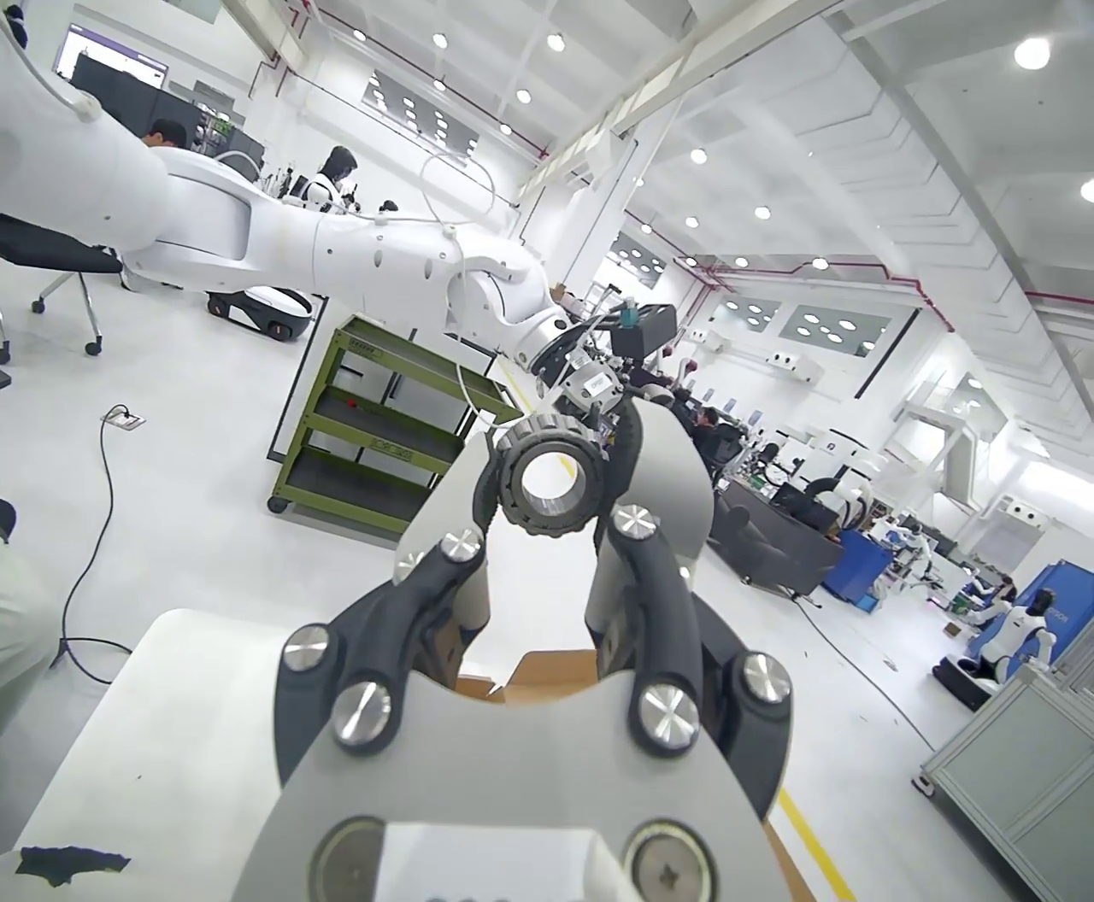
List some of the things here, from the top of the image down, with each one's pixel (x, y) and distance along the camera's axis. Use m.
black office chair: [717, 450]; 3.884 m
green metal cart: [320, 480]; 1.578 m
white humanoid robot: [914, 556]; 5.026 m
blue box: [863, 560]; 3.502 m
cardboard box: [541, 676]; 0.544 m
white humanoid robot: [660, 778]; 0.050 m

